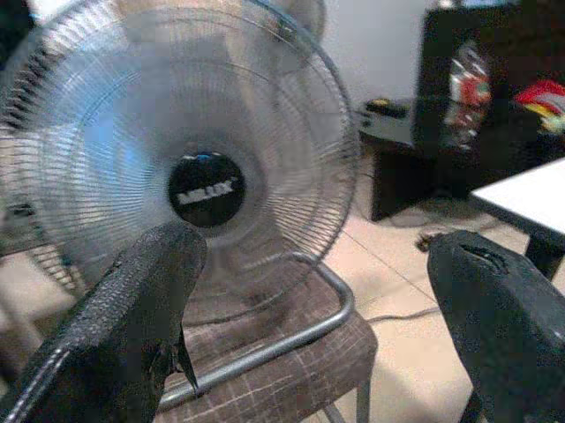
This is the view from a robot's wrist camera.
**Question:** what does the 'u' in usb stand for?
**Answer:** universal

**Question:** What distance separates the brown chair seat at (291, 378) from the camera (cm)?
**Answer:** ~50.3 cm

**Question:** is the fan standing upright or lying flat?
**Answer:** the fan is upright, with its round grille facing the camera.

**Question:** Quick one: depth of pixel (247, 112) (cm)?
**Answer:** ~39.4 cm

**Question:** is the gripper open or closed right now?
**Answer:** it's open, with a wide gap between the two dark fingers.

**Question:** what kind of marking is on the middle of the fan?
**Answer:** there's a light-coloured brand name, milux, printed on a black round badge.

